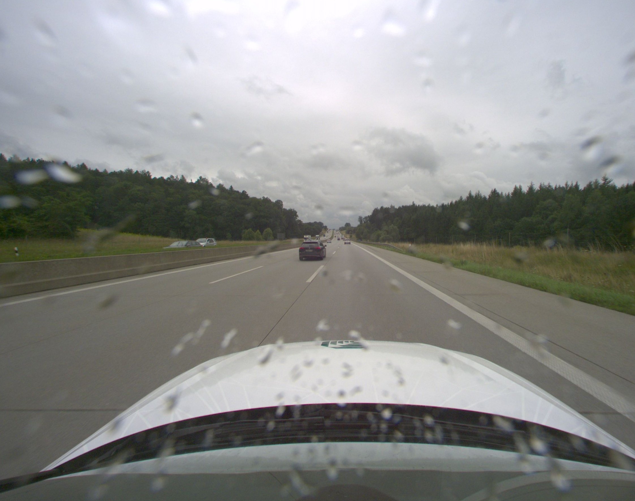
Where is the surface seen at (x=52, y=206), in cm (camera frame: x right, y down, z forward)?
(-3998, -676, 4504)

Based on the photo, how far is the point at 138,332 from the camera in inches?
196

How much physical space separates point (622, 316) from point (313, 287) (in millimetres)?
6980

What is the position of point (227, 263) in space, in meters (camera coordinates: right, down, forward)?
(-5.76, 0.81, 18.58)

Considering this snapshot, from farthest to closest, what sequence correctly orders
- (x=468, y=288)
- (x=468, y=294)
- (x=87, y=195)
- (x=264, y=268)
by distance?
(x=87, y=195) → (x=264, y=268) → (x=468, y=288) → (x=468, y=294)

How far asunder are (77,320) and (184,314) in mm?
1951

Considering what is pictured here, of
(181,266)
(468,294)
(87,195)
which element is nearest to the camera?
(468,294)

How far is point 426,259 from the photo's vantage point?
60.7 feet

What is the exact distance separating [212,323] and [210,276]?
7215mm

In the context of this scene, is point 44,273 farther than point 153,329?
Yes

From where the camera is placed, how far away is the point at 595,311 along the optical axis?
511 cm

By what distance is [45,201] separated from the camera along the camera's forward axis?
4595cm

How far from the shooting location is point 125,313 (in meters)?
6.27

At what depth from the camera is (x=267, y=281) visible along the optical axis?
10.3 meters

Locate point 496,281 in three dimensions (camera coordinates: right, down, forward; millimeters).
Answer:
(6053, 1035, 8777)

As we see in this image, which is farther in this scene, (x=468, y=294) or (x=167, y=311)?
(x=468, y=294)

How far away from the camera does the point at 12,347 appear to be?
451 centimetres

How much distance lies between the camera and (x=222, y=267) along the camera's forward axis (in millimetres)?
15893

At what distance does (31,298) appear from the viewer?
831cm

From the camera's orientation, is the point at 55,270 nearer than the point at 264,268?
Yes

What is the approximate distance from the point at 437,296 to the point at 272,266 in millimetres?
10651

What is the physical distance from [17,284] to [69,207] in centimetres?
4696

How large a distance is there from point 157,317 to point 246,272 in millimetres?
7750
